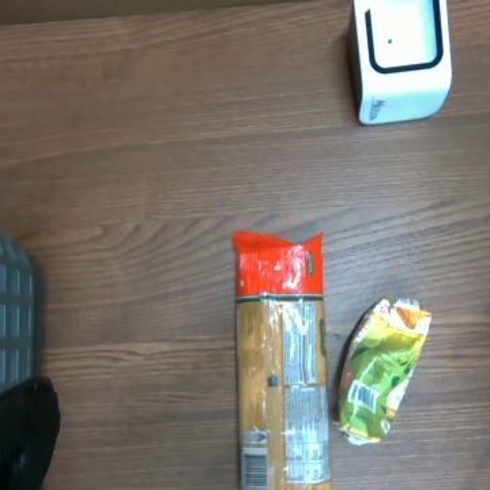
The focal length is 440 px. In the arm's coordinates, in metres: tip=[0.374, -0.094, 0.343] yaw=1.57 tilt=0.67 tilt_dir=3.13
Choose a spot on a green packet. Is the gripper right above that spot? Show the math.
Green packet: at (387, 342)
Spot straight below the gripper: (276, 358)
Error right in the image ≈ 0.100 m
Error up in the image ≈ 0.016 m
Image right, in the arm's axes = (cos(yaw), sin(yaw)) = (cos(1.57), sin(1.57)) = (0.001, 1.000)
Image up, in the arm's axes = (-sin(yaw), cos(yaw)) = (-1.000, 0.001)
Move = error right · image right + error up · image up = 0.100 · (0.001, 1.000) + 0.016 · (-1.000, 0.001) = (-0.016, 0.100) m
Target = tip + move = (0.374, -0.094) + (-0.016, 0.100) = (0.358, 0.006) m
Length of the move = √((-0.016)² + 0.100²) = 0.101 m
Lined up (within 0.02 m)? 0.101 ≥ 0.02, so no
